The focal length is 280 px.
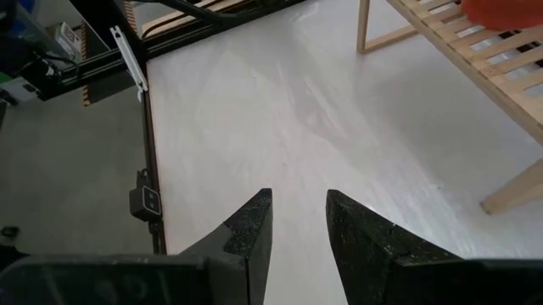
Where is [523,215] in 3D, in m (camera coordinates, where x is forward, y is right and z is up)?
(0.390, 0.356, -0.088)

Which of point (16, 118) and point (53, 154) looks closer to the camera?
point (53, 154)

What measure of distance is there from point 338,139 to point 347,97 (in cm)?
10.1

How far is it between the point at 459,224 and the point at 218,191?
0.39 meters

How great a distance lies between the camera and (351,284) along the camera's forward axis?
8.0 cm

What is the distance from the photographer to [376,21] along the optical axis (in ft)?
2.12

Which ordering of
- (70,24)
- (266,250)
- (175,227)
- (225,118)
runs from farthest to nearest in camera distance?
(70,24), (225,118), (175,227), (266,250)

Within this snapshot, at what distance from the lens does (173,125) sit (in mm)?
616

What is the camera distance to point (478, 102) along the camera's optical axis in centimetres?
49.1

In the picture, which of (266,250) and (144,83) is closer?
(266,250)

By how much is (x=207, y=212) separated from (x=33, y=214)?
194.4 cm

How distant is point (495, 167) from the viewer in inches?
16.99

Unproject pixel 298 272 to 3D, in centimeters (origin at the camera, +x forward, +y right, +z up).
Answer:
(41.2, 3.3, -17.8)

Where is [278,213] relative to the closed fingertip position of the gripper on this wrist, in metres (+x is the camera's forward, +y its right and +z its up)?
(0.352, -0.006, -0.082)

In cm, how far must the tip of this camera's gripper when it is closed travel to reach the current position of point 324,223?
35.0

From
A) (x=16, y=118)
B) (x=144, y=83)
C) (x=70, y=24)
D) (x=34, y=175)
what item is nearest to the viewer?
(x=144, y=83)

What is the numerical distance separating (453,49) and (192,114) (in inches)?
19.71

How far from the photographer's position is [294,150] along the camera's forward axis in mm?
517

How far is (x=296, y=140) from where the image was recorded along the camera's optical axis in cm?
52.9

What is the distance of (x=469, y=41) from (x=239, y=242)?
393 millimetres

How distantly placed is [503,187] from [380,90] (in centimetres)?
27.2

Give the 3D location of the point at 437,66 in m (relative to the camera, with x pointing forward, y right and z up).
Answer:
(0.547, 0.324, 0.177)

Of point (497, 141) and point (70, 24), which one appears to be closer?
point (497, 141)

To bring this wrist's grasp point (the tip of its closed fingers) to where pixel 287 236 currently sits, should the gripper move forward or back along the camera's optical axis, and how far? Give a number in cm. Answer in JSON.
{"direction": "forward", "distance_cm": 33.1}

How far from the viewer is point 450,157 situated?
452 mm

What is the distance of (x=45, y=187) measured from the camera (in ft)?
6.08

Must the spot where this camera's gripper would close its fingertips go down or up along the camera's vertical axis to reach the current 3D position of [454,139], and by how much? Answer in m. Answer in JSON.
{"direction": "up", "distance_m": 0.044}
